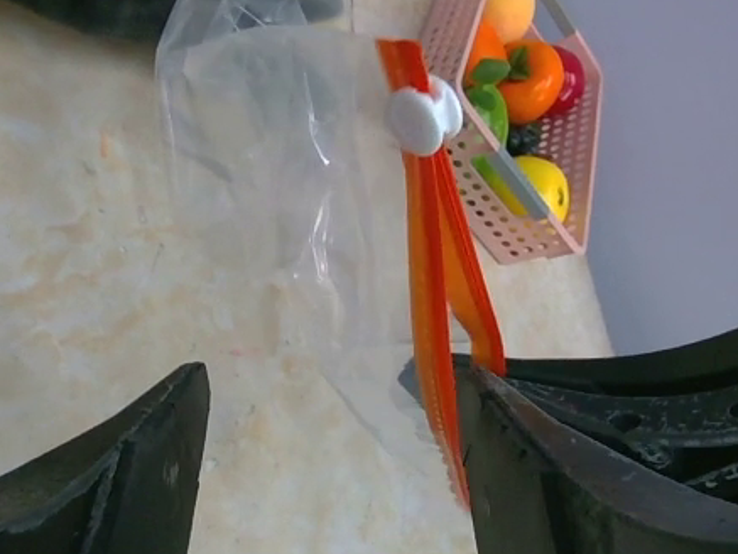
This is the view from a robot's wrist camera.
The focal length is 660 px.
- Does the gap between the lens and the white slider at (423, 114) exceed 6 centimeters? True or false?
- true
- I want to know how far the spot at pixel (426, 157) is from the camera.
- 15.4 centimeters
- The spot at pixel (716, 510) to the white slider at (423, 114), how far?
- 10.0 centimeters
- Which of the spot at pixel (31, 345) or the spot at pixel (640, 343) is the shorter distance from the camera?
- the spot at pixel (31, 345)
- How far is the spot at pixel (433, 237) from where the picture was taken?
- 16.8 centimeters
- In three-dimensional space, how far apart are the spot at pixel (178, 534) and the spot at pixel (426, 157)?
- 9.6 centimeters
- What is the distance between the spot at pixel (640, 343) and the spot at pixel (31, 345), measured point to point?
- 74.3 centimeters
